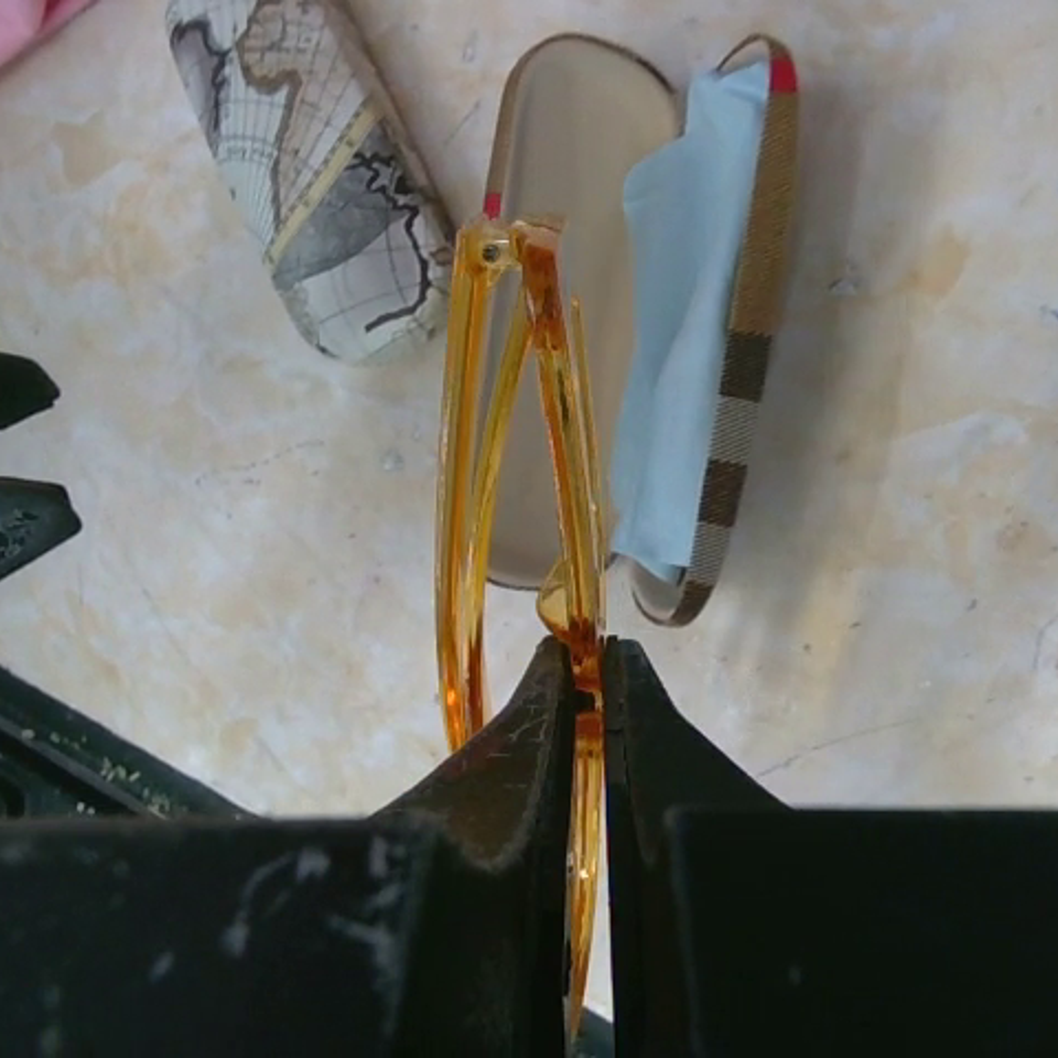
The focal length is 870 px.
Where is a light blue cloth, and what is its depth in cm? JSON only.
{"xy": [691, 192], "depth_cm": 25.6}
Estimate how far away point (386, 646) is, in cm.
32.9
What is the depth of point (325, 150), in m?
0.28
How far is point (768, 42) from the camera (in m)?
0.21
